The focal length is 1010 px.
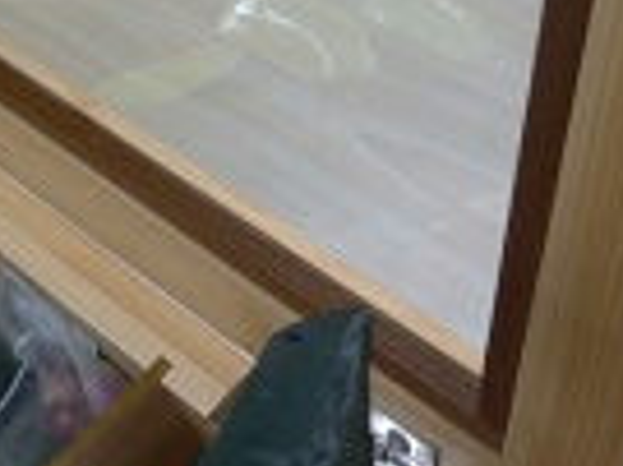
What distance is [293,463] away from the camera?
0.073 m

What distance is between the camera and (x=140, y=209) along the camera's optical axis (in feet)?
0.596

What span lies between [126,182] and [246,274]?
0.032 m

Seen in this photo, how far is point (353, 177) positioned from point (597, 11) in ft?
0.651

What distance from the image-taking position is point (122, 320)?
0.185m

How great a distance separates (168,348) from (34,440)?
0.036 m

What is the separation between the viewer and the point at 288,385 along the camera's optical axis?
8.6 cm

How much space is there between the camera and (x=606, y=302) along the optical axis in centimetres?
10.9

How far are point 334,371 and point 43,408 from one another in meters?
0.117

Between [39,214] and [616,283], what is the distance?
12.9 centimetres

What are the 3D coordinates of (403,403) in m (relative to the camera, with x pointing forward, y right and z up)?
(0.150, 0.014, -0.026)

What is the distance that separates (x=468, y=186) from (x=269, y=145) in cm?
6.3

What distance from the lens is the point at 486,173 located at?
0.283 metres

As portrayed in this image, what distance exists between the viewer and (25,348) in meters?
0.194

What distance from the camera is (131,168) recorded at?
185 mm

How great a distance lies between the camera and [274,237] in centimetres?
16.7

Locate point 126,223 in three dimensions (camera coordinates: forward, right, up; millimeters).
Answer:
(187, -32, 1)

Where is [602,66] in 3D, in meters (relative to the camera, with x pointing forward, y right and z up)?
(0.097, 0.029, 0.016)
